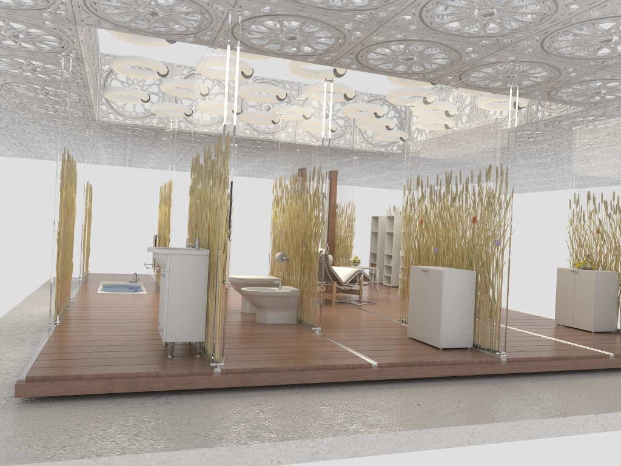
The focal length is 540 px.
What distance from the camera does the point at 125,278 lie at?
10.2 meters

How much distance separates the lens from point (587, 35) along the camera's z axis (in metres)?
4.60

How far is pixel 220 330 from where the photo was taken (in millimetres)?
3948

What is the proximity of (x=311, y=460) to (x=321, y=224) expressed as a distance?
9.34 ft

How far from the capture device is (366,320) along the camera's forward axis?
6.47m

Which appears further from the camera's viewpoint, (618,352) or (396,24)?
(618,352)

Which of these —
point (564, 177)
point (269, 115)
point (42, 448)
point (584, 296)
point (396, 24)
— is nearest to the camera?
point (42, 448)

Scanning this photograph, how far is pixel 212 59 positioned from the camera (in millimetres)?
4463

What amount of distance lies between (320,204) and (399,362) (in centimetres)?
195

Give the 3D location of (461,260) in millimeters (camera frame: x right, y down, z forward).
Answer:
(1477, 269, 5251)

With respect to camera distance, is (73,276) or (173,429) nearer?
(173,429)

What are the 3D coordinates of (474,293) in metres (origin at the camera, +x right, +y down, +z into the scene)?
(1.53, 0.57, 5.01)

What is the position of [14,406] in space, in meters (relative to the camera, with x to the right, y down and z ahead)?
(-1.84, 1.08, 3.35)

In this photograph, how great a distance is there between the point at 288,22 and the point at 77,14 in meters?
2.02

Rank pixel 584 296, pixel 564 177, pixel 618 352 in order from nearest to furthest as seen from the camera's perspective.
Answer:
pixel 618 352 → pixel 584 296 → pixel 564 177

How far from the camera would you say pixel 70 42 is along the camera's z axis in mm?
5367

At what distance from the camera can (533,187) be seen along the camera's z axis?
54.9 feet

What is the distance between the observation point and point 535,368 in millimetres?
4739

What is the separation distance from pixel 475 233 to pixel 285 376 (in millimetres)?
2313

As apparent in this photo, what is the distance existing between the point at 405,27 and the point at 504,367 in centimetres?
303

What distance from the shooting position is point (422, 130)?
6.06m

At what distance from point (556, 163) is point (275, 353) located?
9460mm

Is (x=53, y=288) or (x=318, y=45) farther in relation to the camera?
(x=318, y=45)
